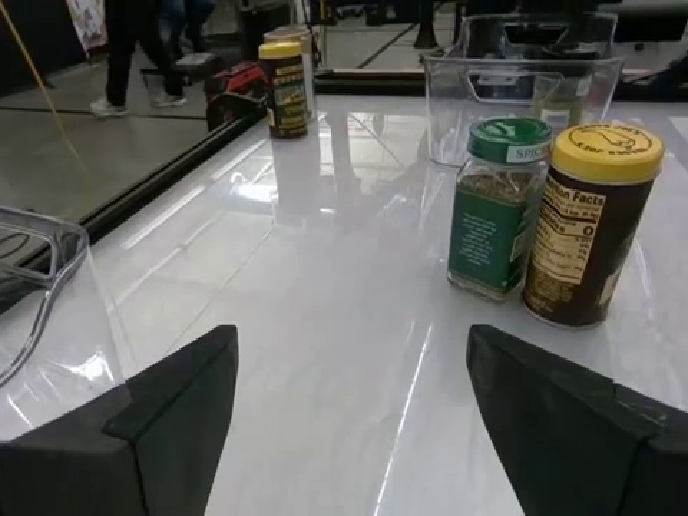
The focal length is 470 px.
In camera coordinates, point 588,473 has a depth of 7cm.
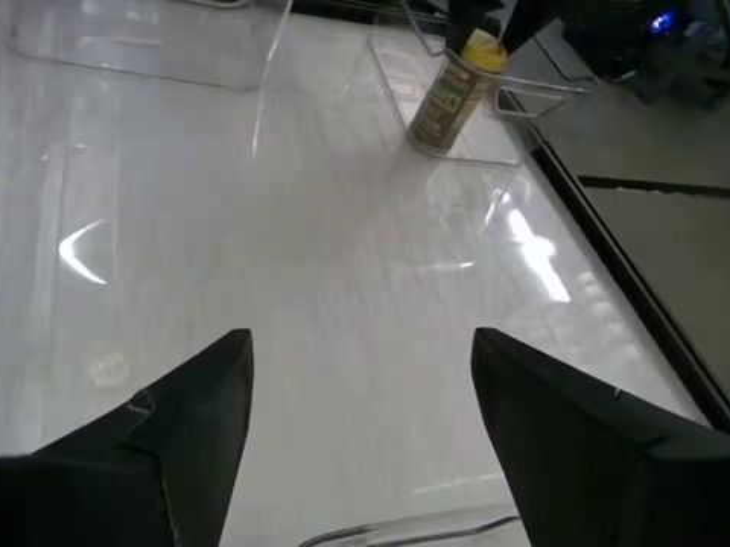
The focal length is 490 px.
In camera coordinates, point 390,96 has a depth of 56cm.
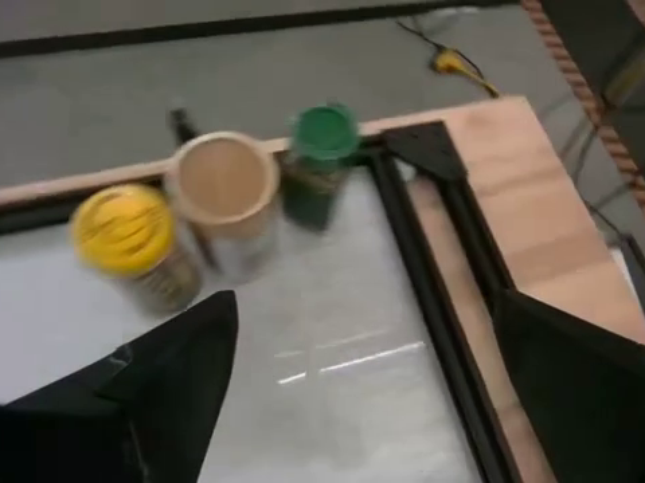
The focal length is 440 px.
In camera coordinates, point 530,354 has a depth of 9cm.
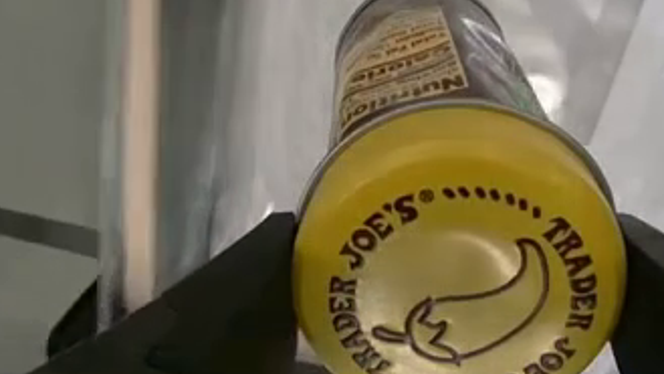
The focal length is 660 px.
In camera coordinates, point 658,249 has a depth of 9cm.
